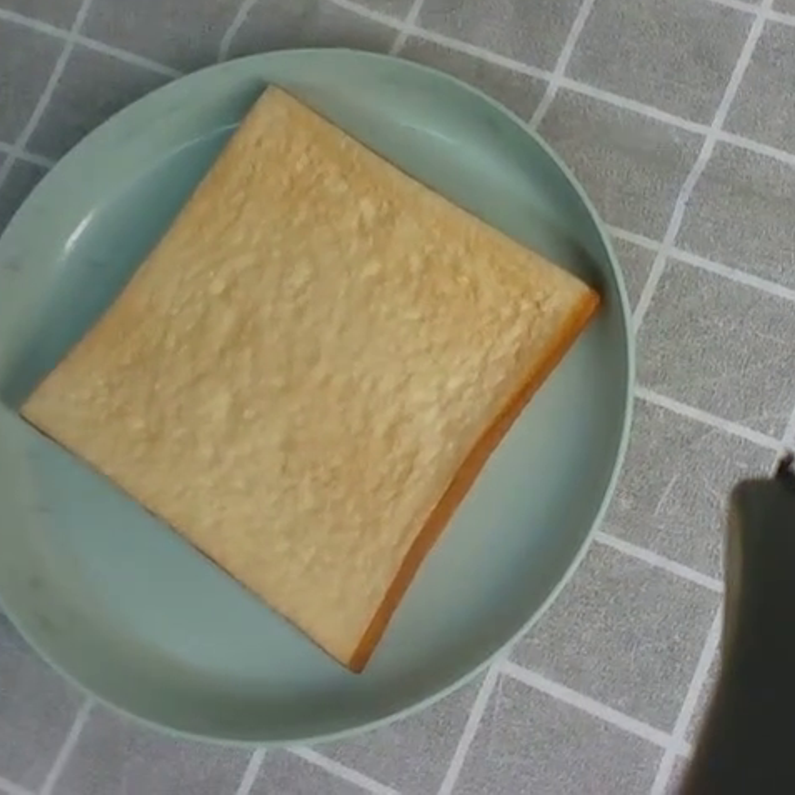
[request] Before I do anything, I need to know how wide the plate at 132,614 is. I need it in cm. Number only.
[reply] 18.5
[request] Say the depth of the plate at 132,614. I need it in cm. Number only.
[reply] 40.8
